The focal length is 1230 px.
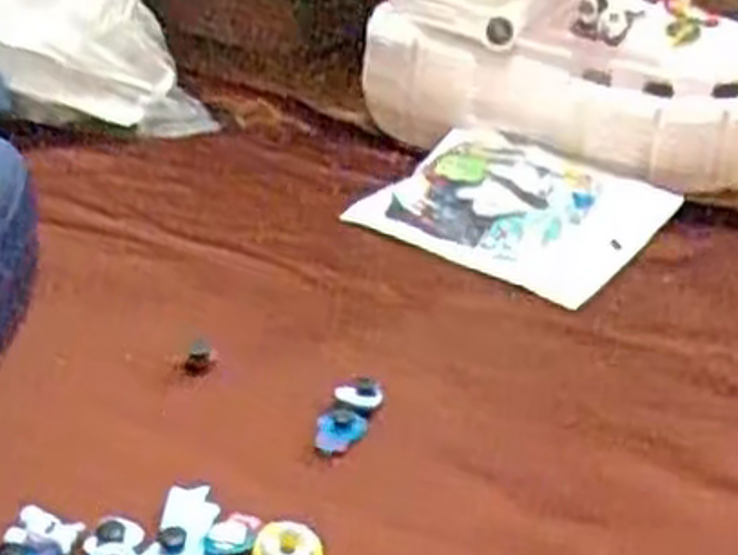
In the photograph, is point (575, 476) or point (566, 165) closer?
point (575, 476)

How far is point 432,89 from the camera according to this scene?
73.6 centimetres

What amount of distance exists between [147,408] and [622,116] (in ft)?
1.05

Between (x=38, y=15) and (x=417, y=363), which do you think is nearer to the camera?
(x=417, y=363)

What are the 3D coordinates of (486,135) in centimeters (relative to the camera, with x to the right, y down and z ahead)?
(6.7, -8.1, 70.7)

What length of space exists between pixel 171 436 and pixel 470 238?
0.695 feet

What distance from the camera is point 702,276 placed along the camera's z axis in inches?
24.42

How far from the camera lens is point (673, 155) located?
0.68 metres

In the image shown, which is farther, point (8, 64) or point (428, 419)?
point (8, 64)

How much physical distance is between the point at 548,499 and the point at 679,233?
233mm

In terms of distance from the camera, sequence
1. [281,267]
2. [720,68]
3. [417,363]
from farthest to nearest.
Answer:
[720,68] → [281,267] → [417,363]

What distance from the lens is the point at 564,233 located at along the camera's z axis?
2.093ft

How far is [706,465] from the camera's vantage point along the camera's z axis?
484 millimetres

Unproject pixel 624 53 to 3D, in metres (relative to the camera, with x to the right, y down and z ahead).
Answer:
(0.139, -0.122, 0.683)

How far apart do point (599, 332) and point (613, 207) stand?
0.10 metres

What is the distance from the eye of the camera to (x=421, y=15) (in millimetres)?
725

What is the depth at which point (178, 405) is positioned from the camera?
1.660 feet

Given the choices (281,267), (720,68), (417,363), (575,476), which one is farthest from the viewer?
(720,68)

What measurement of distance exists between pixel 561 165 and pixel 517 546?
0.937 ft

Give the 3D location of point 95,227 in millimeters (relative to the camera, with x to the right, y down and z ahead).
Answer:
(-145, -26, 648)

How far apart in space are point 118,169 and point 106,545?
0.32 meters

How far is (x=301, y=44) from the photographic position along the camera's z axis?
0.83 m

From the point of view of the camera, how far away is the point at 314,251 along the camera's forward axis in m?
0.63
